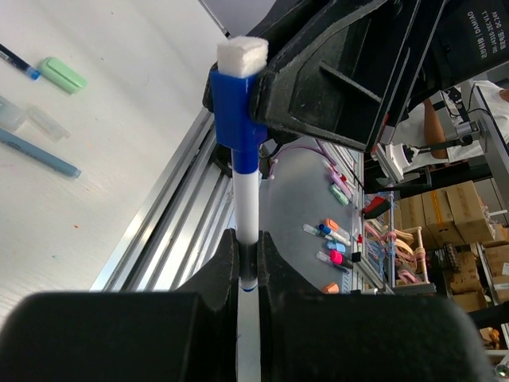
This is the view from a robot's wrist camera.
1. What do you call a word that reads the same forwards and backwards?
A word that reads the same in both directions is called a palindrome.
2. Let me know the depth of the white pen at pixel column 247, row 210. In cm, please. Number only.
11.5
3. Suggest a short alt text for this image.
A robot gripper holds a white and blue marker above work surfaces scattered with pens and caps.
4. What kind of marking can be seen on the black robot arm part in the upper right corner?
It has small, light-coloured printed text on its dark surface.
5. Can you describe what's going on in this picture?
A black gripper holds a white and blue marker-like object upright, close to the camera, while another black robotic device reaches in from the upper right. Pens, caps and other small items lie on a white surface to the left and a grey surface to the right. Cardboard boxes and part of a person are visible in the background.
